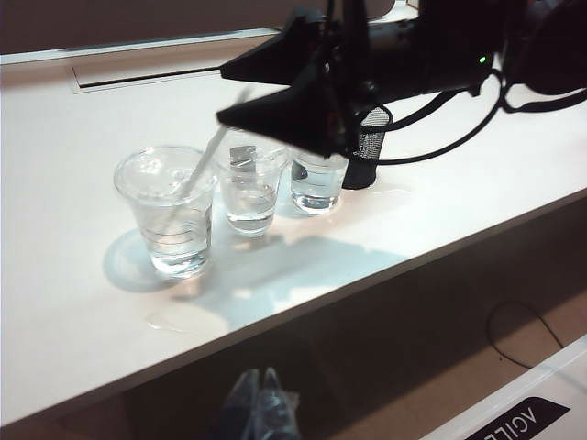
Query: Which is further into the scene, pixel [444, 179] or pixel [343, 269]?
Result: pixel [444, 179]
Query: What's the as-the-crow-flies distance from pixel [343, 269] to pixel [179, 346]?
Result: roughly 20.3 centimeters
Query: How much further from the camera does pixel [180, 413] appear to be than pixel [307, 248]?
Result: roughly 54.8 centimeters
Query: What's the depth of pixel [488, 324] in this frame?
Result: roughly 134.7 centimeters
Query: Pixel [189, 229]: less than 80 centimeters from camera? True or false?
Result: true
